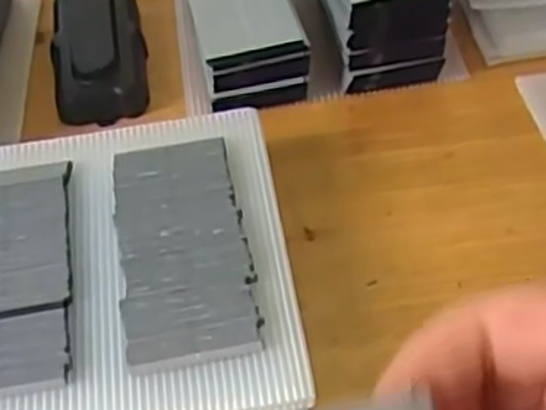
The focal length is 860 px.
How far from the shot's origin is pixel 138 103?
0.477 meters

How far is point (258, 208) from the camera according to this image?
1.241ft

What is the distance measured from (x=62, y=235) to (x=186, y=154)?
0.068 m

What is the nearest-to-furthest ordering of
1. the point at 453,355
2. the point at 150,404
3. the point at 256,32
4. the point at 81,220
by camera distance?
the point at 453,355, the point at 150,404, the point at 81,220, the point at 256,32

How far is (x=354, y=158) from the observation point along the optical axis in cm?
44.0

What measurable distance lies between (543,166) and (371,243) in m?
0.098

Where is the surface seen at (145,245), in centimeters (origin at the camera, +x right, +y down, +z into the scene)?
(-5.4, 1.7, 36.6)

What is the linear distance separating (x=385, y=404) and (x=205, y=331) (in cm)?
17.9

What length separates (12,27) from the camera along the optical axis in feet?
1.747

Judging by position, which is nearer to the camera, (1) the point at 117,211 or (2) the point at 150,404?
(2) the point at 150,404

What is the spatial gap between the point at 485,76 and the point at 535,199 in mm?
93

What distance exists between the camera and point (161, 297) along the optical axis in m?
0.349

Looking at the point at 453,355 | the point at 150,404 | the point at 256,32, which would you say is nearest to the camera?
the point at 453,355

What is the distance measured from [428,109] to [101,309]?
0.212 meters

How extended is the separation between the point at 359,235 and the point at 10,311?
0.527ft

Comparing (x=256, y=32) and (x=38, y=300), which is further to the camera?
(x=256, y=32)

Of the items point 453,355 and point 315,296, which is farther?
point 315,296

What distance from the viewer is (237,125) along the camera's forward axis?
41.5cm

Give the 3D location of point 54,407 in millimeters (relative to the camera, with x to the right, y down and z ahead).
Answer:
(-83, 77, 327)

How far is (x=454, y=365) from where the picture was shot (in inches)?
6.79

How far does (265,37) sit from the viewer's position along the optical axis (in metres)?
0.444

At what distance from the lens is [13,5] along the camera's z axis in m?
0.551

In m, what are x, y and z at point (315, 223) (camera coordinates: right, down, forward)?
(0.021, 0.009, 0.415)
